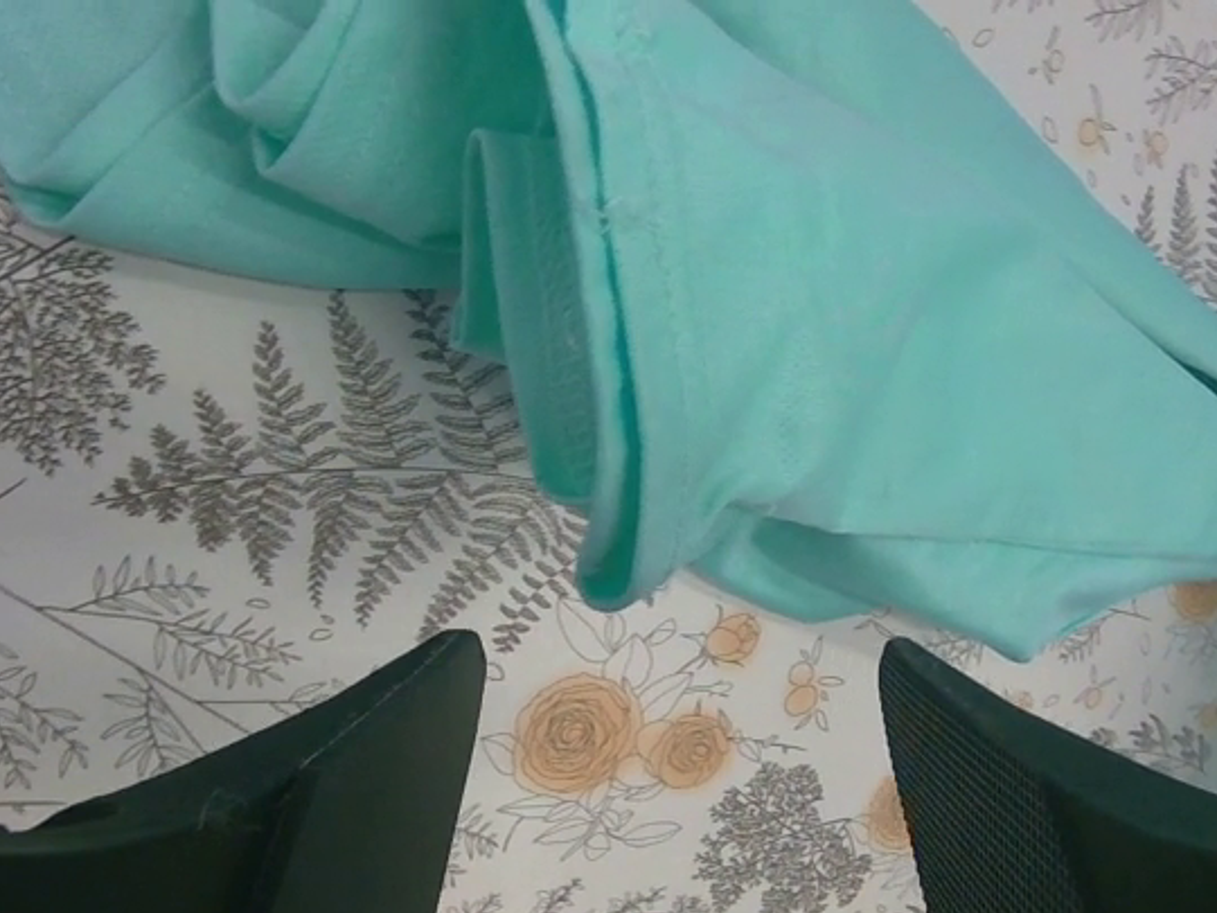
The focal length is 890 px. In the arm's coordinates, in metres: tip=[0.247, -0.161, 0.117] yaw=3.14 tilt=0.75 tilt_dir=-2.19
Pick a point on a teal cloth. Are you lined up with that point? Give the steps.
Teal cloth: at (841, 359)
Spot straight below the gripper: (495, 522)
Offset right in the picture ~ 0.056 m
Offset up in the picture ~ 0.046 m
Picture right, in the arm's axes = (cos(yaw), sin(yaw)) = (cos(3.14), sin(3.14)) = (-1.000, 0.002)
Picture up, in the arm's axes = (-sin(yaw), cos(yaw)) = (-0.002, -1.000)
Move = offset right * picture right + offset up * picture up = 0.056 * (-1.000, 0.002) + 0.046 * (-0.002, -1.000) = (-0.056, -0.046) m
Goal = tip + move = (0.247, -0.161) + (-0.056, -0.046) = (0.191, -0.207) m
Length of the move = sqrt((-0.056)**2 + (-0.046)**2) = 0.072 m
Lined up (within 0.02 m)? 0.072 >= 0.02, so no
